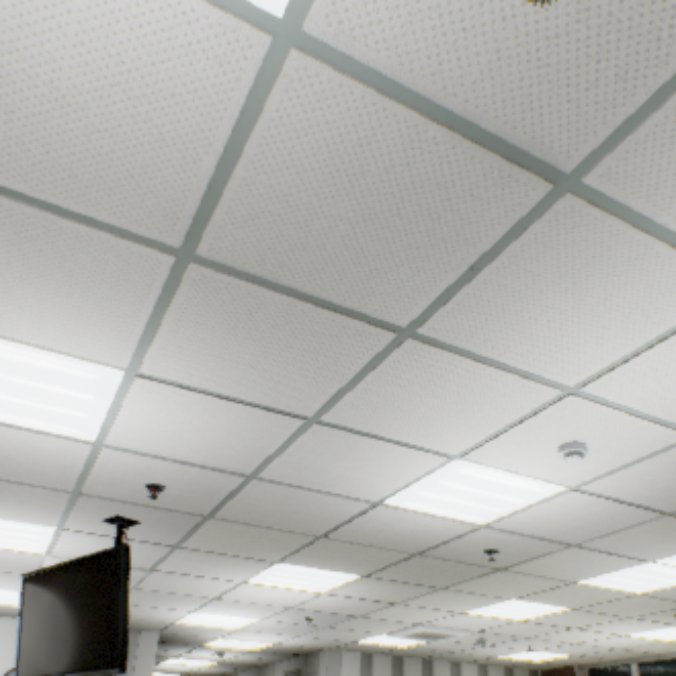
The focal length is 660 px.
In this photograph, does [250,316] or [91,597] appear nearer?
[250,316]

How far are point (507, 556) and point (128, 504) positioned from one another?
11.1ft

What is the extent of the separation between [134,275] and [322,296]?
0.76 meters

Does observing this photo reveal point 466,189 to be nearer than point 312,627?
Yes

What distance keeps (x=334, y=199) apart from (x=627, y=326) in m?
1.44

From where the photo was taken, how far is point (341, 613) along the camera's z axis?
8340 mm

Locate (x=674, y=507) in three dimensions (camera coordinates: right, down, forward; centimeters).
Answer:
(251, 127, 463)

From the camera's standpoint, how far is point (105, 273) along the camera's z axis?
2.73 meters

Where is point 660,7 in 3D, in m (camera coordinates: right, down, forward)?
(0.82, -0.82, 1.75)

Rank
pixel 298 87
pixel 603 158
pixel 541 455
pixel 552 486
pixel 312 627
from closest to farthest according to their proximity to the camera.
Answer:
pixel 298 87 < pixel 603 158 < pixel 541 455 < pixel 552 486 < pixel 312 627

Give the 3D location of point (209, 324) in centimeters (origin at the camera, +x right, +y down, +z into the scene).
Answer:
(-56, -4, 299)

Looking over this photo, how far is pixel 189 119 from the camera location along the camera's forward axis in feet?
6.94

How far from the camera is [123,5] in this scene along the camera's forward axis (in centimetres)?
184

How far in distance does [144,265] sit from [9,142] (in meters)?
0.62

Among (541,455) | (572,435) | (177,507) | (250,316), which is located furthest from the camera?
(177,507)

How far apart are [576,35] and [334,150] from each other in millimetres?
755

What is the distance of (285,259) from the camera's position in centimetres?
260

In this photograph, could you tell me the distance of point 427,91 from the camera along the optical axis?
6.51 feet

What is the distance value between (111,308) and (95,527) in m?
3.33

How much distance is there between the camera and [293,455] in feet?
13.6

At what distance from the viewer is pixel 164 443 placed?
406 cm

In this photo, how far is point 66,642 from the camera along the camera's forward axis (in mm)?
4663

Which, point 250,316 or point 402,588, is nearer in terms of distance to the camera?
point 250,316
